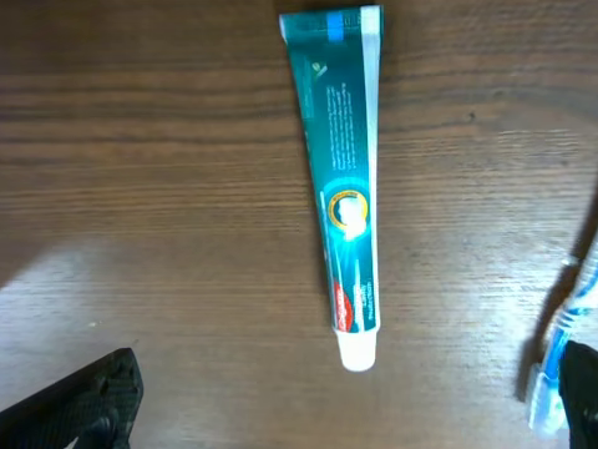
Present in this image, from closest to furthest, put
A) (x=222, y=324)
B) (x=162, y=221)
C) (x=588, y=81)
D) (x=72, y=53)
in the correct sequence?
(x=588, y=81) → (x=72, y=53) → (x=162, y=221) → (x=222, y=324)

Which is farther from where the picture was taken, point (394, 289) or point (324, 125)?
point (394, 289)

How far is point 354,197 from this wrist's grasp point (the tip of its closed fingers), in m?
0.073

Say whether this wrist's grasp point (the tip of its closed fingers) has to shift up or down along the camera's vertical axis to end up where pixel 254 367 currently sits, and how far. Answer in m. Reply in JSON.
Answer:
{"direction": "down", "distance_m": 0.041}

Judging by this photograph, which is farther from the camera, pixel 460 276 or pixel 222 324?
pixel 222 324

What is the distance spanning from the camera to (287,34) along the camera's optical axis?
0.140 meters

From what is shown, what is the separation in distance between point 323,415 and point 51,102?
20.2cm

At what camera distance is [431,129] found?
0.499 feet

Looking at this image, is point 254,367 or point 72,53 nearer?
point 72,53

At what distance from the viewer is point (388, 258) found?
0.586 ft

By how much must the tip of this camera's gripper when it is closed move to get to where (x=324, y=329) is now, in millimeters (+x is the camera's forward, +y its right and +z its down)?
(106, 5, 18)

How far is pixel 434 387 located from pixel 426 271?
0.071 meters

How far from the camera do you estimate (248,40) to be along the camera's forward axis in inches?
5.94

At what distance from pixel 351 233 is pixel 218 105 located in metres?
0.073

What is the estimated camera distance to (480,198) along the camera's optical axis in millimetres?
160

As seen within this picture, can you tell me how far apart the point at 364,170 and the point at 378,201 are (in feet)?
0.080

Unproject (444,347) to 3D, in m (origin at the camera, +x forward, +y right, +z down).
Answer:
(0.193, 0.072, 0.060)

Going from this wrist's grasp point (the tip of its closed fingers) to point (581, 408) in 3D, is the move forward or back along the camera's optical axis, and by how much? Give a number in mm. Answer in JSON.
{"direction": "back", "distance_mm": 20}

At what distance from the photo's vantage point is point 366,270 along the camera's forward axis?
160 mm

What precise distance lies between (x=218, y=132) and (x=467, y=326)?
5.63 inches

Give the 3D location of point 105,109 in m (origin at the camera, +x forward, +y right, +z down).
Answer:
(0.172, -0.078, -0.047)

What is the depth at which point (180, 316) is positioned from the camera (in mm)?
212

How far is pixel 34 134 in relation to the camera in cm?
18.2

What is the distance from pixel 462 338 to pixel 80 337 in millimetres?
201

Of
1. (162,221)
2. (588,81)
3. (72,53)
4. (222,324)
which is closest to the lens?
(588,81)

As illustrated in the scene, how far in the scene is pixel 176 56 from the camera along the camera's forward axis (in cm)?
15.8

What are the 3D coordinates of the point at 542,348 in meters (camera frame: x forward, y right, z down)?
(0.185, 0.118, 0.060)
